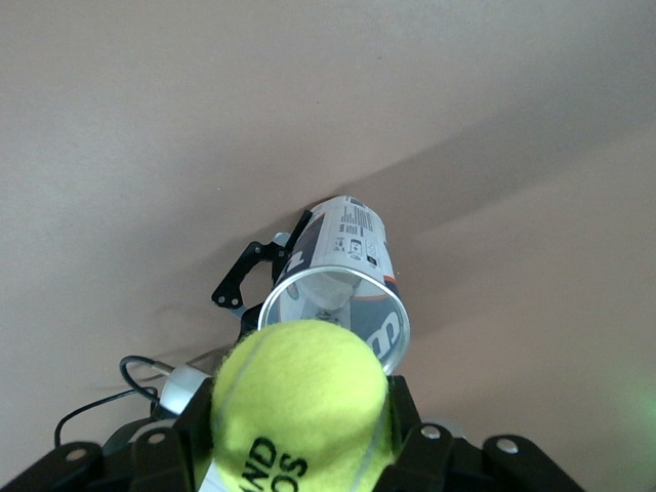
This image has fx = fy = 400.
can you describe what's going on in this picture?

a gripper is holding a bright yellow-green tennis ball with black lettering at the bottom of the view. just past it is an open, clear-sided container with printed labels, next to a black mechanical part. the background is a plain beige-grey surface with a long shadow across it and a faint green glow on the right.

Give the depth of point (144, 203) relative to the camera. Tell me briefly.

39.1 cm.

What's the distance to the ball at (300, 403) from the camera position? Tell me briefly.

Roughly 12.2 cm from the viewpoint.

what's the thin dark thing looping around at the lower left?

a black cable

